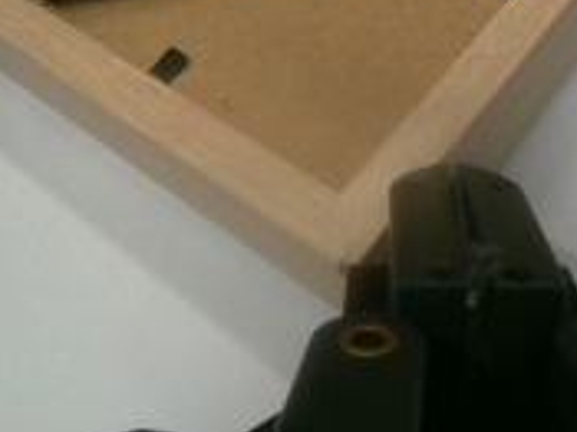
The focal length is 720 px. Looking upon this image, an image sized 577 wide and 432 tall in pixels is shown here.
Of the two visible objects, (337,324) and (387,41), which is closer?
(337,324)

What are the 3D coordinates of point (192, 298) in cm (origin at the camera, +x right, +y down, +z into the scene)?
(-1.7, 1.5, 13.4)

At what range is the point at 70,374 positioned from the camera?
13.2 cm

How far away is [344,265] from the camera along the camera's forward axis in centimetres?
8.7

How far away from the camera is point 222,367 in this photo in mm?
126

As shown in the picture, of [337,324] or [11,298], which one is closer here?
[337,324]

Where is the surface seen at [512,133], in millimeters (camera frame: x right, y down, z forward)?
(41, -15, 127)

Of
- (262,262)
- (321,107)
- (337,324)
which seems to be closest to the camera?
(337,324)

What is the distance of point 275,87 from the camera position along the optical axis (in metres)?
0.102

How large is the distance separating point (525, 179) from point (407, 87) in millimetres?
45

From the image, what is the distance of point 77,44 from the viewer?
0.364 feet

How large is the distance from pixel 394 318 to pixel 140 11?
7.2cm

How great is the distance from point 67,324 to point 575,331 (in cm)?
9.6

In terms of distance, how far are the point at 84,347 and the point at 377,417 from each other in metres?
0.086

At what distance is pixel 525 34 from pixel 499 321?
0.149 ft

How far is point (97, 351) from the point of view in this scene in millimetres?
133

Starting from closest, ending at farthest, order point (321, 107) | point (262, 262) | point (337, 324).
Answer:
1. point (337, 324)
2. point (321, 107)
3. point (262, 262)

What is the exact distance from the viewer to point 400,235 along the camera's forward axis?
0.079 metres

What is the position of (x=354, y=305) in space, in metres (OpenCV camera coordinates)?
(0.008, 0.010, 0.082)

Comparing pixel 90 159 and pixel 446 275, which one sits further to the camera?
pixel 90 159

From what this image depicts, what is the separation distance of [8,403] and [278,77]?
0.075m

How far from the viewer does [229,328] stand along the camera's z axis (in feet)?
0.426

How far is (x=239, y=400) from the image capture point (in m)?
0.123
